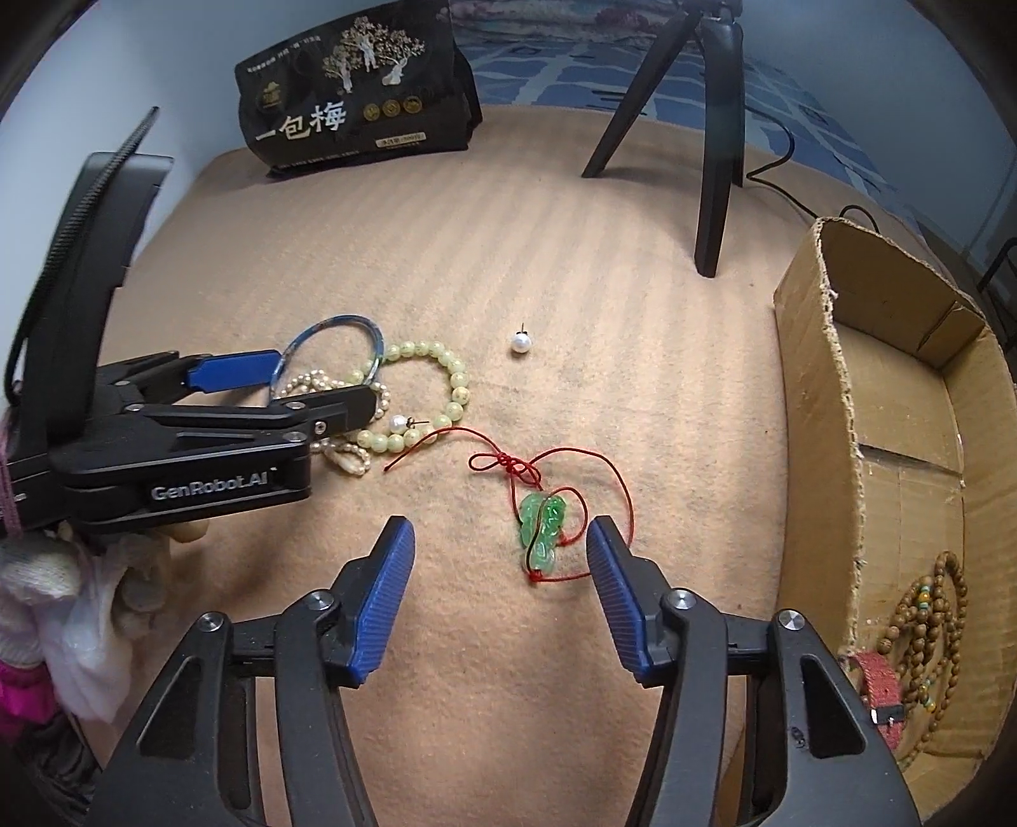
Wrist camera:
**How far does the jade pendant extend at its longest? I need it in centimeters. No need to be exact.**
3 cm

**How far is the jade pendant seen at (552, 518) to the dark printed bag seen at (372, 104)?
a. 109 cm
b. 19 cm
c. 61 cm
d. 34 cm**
d. 34 cm

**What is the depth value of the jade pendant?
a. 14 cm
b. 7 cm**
a. 14 cm

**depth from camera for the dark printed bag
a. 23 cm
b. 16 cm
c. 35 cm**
a. 23 cm

